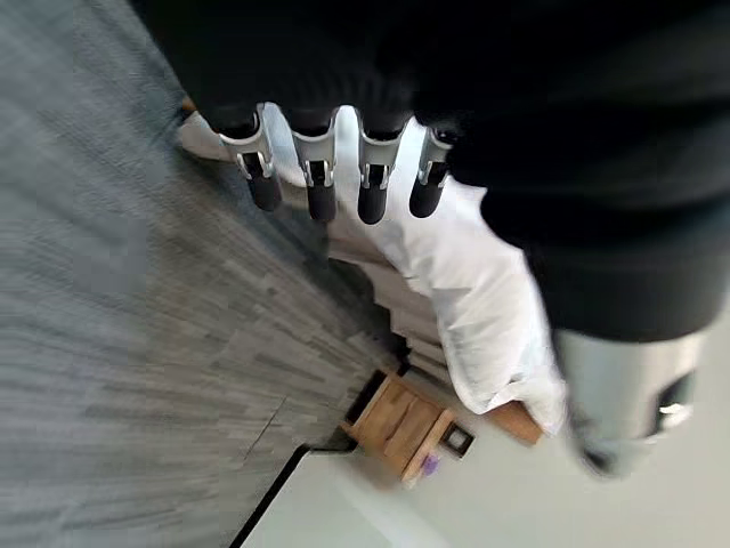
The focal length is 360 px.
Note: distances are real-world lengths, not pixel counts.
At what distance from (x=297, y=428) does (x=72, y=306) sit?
103.9 centimetres

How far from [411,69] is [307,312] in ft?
3.86

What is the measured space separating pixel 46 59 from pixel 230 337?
68.2 centimetres

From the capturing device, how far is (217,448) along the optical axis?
1.17m

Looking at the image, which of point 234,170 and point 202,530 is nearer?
point 234,170

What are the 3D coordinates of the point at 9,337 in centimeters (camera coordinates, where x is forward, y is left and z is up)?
(61.5, 63.2, -7.5)

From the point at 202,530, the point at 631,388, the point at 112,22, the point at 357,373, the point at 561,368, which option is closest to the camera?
the point at 631,388

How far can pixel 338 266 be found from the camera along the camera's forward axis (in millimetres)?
1228

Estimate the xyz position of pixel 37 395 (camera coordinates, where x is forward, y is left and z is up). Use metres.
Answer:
(0.692, 0.656, -0.198)

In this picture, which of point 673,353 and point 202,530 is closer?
point 673,353

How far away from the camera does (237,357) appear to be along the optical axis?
1.06 metres

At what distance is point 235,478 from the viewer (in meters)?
1.33

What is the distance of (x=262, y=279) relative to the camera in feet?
3.26

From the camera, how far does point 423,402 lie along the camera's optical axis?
5.685ft

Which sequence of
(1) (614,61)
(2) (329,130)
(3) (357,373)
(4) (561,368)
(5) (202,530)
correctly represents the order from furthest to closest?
(3) (357,373), (5) (202,530), (4) (561,368), (2) (329,130), (1) (614,61)

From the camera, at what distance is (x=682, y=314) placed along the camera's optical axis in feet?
0.36

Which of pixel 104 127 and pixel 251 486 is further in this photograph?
pixel 251 486

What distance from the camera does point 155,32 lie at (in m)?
0.07

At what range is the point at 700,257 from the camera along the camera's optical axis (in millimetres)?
90

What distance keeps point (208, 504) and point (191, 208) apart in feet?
3.56

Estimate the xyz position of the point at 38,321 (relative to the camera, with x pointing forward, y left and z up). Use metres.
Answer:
(0.638, 0.601, -0.049)

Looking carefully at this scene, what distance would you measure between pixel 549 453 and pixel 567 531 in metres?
0.32

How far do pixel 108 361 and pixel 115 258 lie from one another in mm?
241
